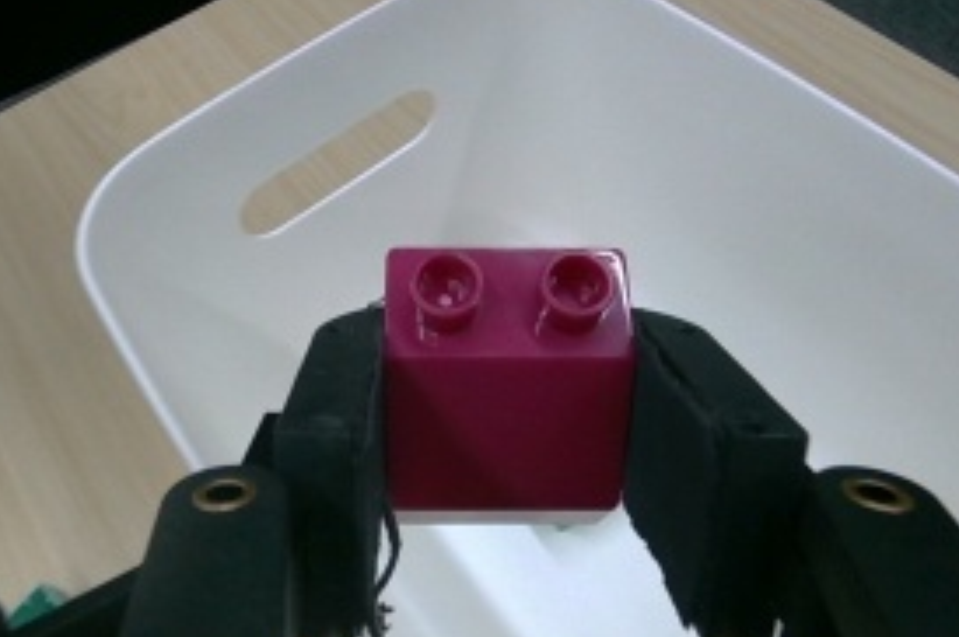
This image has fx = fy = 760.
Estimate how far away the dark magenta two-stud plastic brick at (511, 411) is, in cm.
9.9
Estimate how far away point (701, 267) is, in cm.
28.1
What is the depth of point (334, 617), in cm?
7.5
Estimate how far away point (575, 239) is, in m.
0.330
